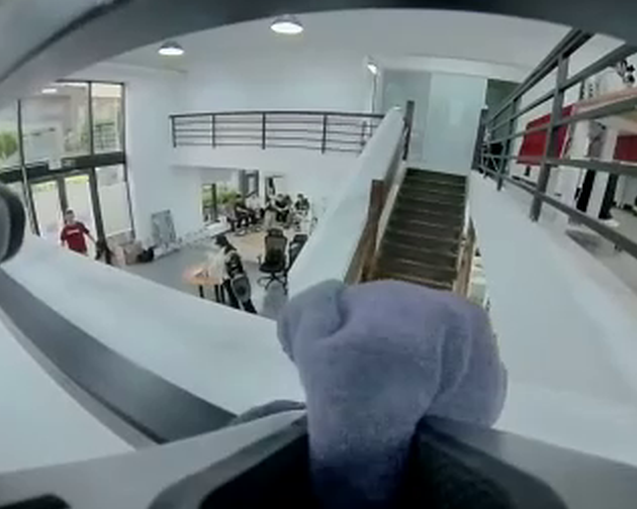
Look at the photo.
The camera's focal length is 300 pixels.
is point 411,223 behind point 209,178 depth-wise
Answer yes or no. Answer: No
Point 170,281 and point 227,41: distance, in m? Roughly is fine. Answer: Straight line: 5.8 m.
How far into the scene is point 170,281, counting from the camera, in m? Roughly is fine. Answer: It's about 7.0 m away.
How far does point 110,221 lie from the point of view of this shot, in m? Roughly is fine. Answer: Depth: 7.3 m.
distance camera point 633,372
[m] Roughly is fine. Answer: Close to 0.3 m.
Could you tell me how far apart point 116,104 and point 110,221 really are, in m? Roughly is fine. Answer: 3.0 m
